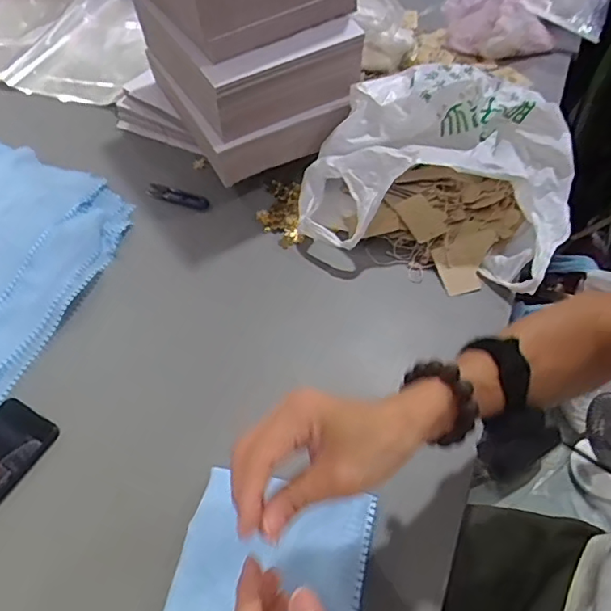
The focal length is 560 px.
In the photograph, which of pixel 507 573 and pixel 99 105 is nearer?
pixel 507 573

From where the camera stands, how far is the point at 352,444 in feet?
1.168

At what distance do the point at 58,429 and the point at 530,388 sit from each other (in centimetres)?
46.3

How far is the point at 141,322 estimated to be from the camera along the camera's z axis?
26.66 inches

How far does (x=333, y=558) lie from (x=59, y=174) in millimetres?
631

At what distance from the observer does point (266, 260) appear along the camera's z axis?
703mm

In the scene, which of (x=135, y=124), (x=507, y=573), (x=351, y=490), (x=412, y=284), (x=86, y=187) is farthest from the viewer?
(x=135, y=124)

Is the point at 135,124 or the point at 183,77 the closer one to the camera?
the point at 183,77

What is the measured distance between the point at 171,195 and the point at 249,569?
550mm

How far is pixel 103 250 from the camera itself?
0.721 metres

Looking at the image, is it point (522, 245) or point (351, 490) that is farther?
point (522, 245)

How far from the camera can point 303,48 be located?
66.0 centimetres

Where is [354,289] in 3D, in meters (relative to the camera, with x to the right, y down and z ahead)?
(0.059, -0.019, 0.677)

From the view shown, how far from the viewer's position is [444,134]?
72.1cm

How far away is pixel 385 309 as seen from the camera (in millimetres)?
663

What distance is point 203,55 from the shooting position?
64.1cm

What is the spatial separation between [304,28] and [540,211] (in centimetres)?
35.8

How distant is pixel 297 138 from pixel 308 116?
3.2 centimetres

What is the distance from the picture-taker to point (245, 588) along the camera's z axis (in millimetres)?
360

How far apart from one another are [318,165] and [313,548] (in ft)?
1.474

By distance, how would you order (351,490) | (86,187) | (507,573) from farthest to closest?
1. (86,187)
2. (507,573)
3. (351,490)

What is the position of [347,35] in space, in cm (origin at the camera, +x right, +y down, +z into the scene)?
(5.1, -33.1, 68.5)

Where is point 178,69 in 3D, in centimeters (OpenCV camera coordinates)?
(-16.5, -30.6, 72.7)
